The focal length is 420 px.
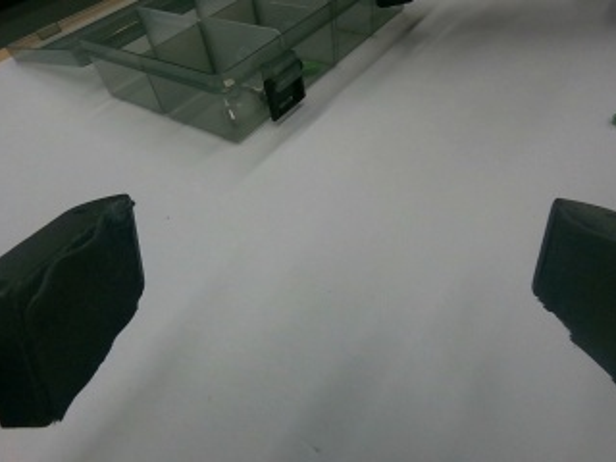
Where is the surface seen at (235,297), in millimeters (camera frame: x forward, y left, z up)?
(162, 28, -26)

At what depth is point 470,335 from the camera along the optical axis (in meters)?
0.140

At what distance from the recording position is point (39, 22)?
59.39 inches

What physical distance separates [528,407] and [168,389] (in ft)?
0.373

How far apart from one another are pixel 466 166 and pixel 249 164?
0.108 metres

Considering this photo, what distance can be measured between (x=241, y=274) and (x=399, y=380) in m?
0.074

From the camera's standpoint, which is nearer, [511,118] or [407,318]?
[407,318]

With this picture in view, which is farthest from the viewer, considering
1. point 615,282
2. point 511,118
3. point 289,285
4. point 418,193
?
point 511,118

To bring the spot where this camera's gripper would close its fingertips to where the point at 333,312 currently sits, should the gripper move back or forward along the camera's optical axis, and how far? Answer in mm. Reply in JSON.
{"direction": "forward", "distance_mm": 41}

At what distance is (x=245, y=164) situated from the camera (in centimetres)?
21.9

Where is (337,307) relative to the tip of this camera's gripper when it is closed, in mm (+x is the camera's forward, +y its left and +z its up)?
(42, -1, -26)

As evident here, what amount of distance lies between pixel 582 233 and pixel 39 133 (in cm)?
30.3

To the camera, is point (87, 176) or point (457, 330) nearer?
point (457, 330)

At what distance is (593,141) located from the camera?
0.643 feet

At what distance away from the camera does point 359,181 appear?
19.8 centimetres

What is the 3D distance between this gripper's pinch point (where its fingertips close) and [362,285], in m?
0.052

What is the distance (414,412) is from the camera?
0.412 feet

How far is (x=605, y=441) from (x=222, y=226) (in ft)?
0.508

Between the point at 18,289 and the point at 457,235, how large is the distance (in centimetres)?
14.9

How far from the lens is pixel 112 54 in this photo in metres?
0.242

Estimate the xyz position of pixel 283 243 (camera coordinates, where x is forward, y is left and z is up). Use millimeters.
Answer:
(178, 10, -5)

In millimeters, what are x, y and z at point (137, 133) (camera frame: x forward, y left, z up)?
(253, 104, 59)

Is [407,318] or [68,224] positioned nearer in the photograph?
[68,224]

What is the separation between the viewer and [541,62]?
249 mm

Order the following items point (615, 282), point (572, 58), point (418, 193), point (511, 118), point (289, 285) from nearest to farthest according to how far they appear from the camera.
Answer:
point (615, 282)
point (289, 285)
point (418, 193)
point (511, 118)
point (572, 58)

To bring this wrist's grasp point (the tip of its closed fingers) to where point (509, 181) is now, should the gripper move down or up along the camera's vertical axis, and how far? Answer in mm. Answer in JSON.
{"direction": "up", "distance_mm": 24}

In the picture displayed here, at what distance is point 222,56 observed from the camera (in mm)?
259
